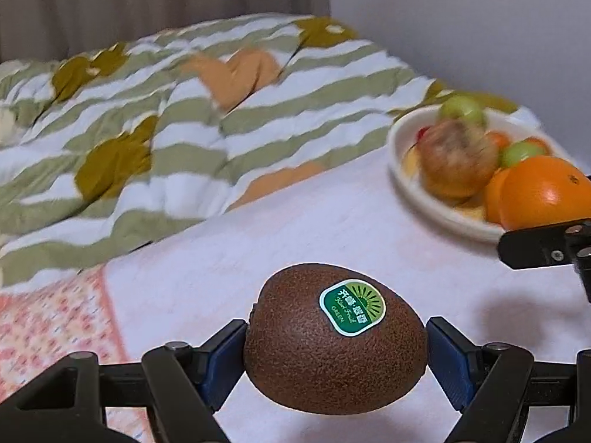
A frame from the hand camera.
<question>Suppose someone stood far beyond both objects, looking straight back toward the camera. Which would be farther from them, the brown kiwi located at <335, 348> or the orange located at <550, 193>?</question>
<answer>the brown kiwi</answer>
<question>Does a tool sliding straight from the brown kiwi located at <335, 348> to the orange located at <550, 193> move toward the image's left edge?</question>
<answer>no</answer>
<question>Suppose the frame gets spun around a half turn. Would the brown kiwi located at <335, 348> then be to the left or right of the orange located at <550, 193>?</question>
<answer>right</answer>
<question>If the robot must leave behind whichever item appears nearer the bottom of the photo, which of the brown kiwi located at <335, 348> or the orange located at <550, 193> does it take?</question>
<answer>the orange</answer>
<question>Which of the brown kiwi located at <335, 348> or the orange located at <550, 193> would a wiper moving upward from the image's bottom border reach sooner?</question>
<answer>the brown kiwi</answer>
